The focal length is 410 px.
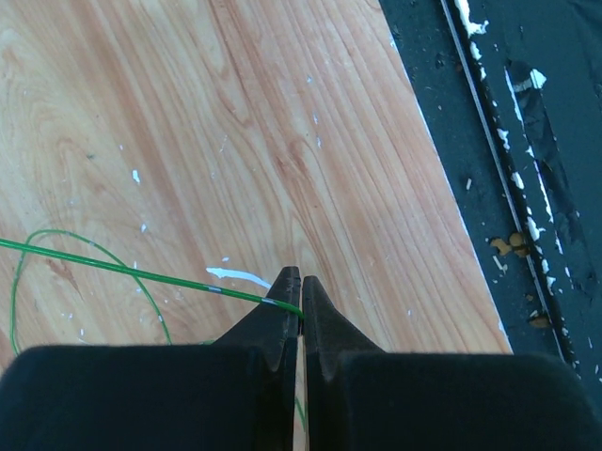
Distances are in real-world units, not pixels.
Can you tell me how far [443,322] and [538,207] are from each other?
6.8 centimetres

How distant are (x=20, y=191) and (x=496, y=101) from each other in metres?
0.240

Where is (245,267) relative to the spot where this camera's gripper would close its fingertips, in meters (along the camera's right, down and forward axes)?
(-0.029, 0.001, 0.056)

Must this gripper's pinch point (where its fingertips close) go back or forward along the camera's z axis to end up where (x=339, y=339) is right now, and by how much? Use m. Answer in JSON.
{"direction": "back", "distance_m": 0.064}

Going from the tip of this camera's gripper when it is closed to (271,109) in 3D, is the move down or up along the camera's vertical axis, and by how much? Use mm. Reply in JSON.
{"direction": "up", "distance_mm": 73}

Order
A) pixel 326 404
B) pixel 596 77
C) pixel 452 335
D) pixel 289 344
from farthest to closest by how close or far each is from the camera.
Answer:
pixel 452 335 → pixel 596 77 → pixel 289 344 → pixel 326 404

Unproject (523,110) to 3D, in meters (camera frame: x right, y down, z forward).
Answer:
(0.095, -0.049, 0.172)

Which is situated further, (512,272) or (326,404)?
(512,272)

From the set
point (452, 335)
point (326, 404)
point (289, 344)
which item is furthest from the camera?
point (452, 335)

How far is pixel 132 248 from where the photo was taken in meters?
0.212

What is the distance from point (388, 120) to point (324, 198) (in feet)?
0.149

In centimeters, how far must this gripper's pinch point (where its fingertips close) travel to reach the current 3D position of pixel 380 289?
6.2

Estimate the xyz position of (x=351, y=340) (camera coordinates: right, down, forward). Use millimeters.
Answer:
(11, 24, 85)

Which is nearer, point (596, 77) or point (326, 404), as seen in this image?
point (326, 404)

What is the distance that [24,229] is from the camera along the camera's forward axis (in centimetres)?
22.0

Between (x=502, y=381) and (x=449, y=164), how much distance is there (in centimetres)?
16.6

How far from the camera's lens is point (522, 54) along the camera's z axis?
16.8cm

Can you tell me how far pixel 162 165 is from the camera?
0.201m

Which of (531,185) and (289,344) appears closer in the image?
(289,344)

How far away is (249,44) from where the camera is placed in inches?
7.22

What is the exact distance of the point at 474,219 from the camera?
19.2 centimetres

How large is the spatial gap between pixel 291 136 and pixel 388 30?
0.061 metres

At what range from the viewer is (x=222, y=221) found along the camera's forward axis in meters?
0.202

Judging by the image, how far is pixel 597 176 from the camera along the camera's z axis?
17.1cm

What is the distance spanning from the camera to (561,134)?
171mm

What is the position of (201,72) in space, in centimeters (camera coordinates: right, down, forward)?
(-4.6, -7.1, 18.9)

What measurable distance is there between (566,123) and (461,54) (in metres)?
0.053
